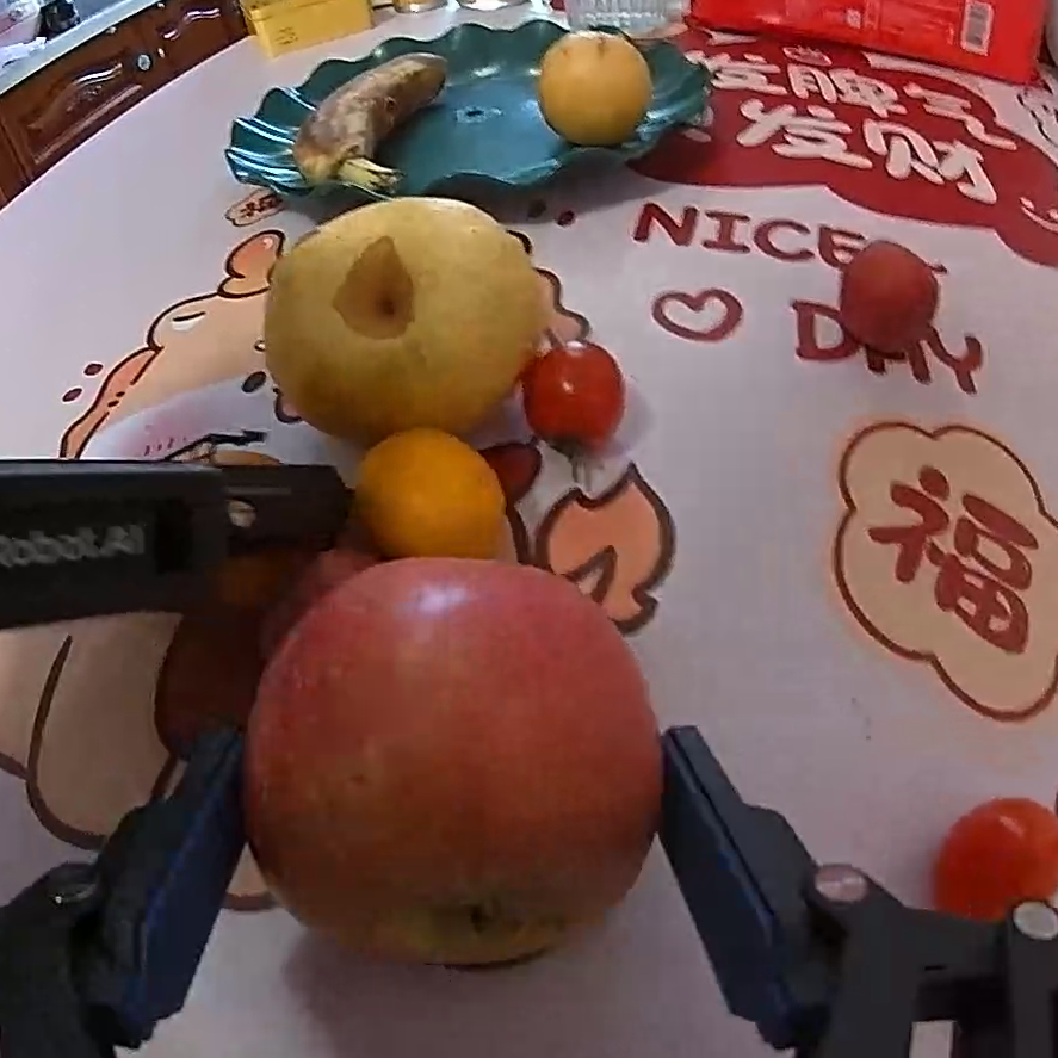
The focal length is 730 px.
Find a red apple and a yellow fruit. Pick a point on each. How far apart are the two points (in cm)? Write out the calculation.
Red apple: at (453, 755), depth ≈ 8.7 cm
Yellow fruit: at (407, 308), depth ≈ 16.5 cm
Offset in the image plane ≈ 8.2 cm
Depth offset = 16.5 − 8.7 = 7.8 cm
Straight-line distance = √(offset in the image plane² + depth offset²) = √(8.2² + 7.8²) = 11.3 cm
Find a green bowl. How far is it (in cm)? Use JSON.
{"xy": [487, 130], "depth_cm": 31.1}
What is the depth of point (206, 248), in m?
0.301
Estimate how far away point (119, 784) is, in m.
0.156
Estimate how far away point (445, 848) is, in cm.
8.6
